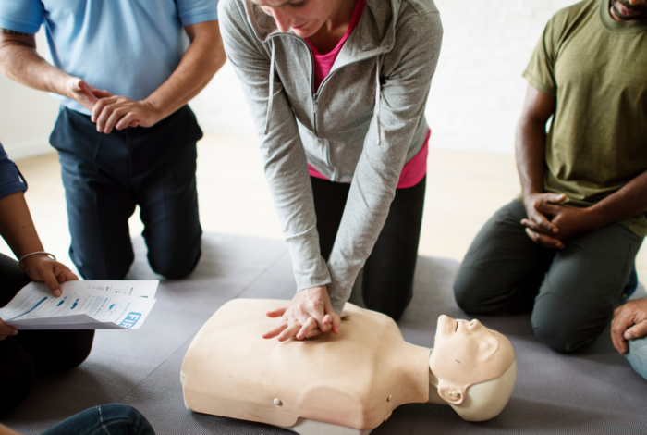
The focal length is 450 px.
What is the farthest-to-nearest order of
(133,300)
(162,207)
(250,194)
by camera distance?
(250,194), (162,207), (133,300)

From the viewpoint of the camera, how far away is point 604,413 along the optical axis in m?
1.18

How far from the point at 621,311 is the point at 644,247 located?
1111mm

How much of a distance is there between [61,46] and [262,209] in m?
1.32

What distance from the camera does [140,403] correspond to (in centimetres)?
121

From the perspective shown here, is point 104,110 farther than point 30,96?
No

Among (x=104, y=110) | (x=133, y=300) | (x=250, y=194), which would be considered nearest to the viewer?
(x=133, y=300)

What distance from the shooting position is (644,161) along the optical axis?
1439mm

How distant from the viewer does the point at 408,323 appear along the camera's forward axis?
1598 millimetres

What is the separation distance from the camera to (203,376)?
107 cm

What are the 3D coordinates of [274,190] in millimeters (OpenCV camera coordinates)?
(-133, -73, 1206)

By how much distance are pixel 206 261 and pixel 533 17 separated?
3.00 meters

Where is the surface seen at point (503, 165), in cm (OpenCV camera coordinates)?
(139, -41, 347)

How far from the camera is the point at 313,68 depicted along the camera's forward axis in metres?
1.09

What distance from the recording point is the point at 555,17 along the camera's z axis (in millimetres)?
1495

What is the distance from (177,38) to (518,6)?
275 centimetres

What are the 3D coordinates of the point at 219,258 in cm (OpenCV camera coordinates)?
(-47, 19, 203)

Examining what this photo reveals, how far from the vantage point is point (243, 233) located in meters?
2.31

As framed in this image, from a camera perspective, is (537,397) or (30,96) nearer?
(537,397)

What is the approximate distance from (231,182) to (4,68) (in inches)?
64.3

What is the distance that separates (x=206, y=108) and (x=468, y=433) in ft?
13.4

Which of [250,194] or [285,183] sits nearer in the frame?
[285,183]

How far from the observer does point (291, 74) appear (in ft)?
3.73
